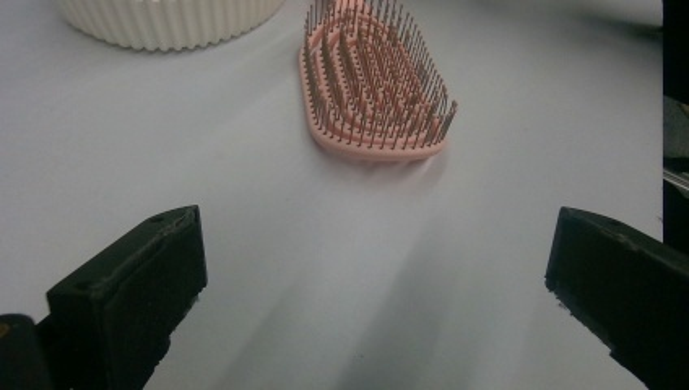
Find the real distance, not the image one, between point 186,192 and point 203,200. 0.9 centimetres
Between point 17,207 and point 33,208, how far is it? 0.6 centimetres
please estimate depth for point 186,192 15.5 centimetres
Find the depth of point 17,207. 13.9 centimetres
Quick one: depth of point 207,166? 16.4 centimetres
Need depth of point 203,200 from the camera. 15.3 centimetres
Depth to point 548,189, please. 18.8 centimetres
